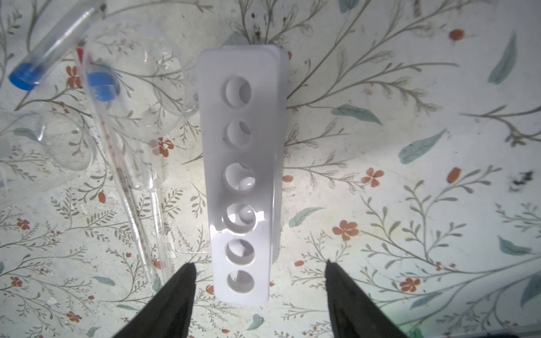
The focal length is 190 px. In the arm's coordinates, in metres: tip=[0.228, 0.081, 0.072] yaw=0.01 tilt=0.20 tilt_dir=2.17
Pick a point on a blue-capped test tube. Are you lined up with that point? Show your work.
Blue-capped test tube: pixel (66, 34)
Where the gripper would land: (262, 247)
Gap right in the picture ~ -0.142 m
Gap up in the picture ~ 0.119 m
Picture right, in the arm's axes = (cos(yaw), sin(yaw)) = (cos(0.01), sin(0.01)) = (1.000, 0.010)
Picture up, in the arm's axes = (-sin(yaw), cos(yaw)) = (-0.010, 1.000)
Move = gap right * picture right + gap up * picture up = -0.142 * (1.000, 0.010) + 0.119 * (-0.010, 1.000) = (-0.143, 0.118) m
New position = tip + move = (0.228, 0.081) + (-0.143, 0.118) = (0.085, 0.199) m
Distance to move = sqrt((-0.143)**2 + 0.118**2) = 0.185 m
Lined up (within 0.02 m)? 0.185 >= 0.02, so no
